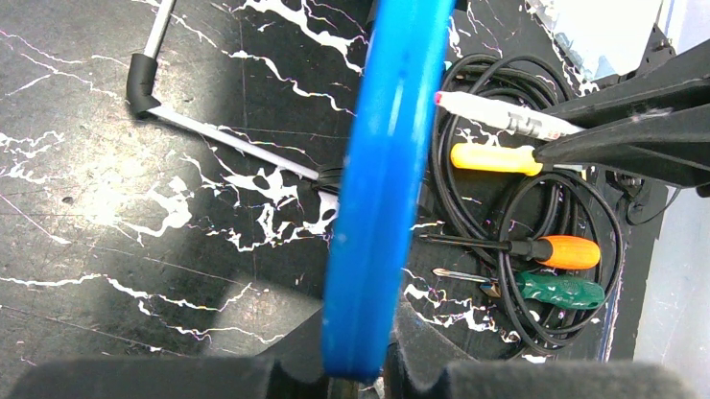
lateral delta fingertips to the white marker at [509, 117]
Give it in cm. Right 5.5cm.
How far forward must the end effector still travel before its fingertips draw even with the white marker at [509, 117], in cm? Around 5.9cm.
